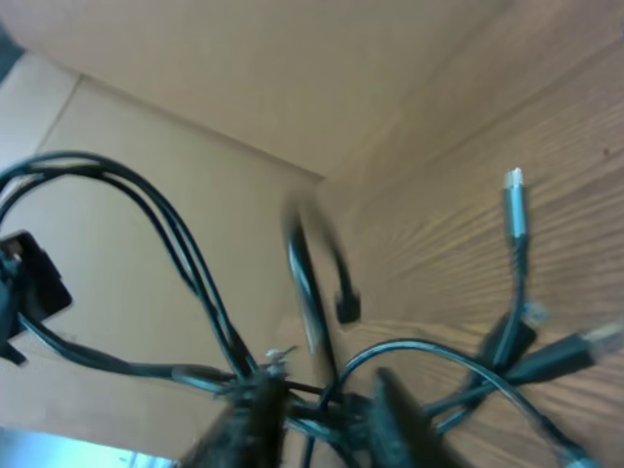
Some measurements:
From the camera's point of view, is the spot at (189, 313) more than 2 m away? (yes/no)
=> No.
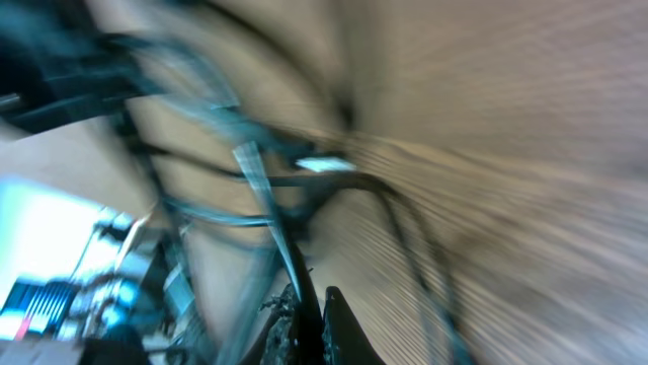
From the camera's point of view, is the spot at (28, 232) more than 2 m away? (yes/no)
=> Yes.
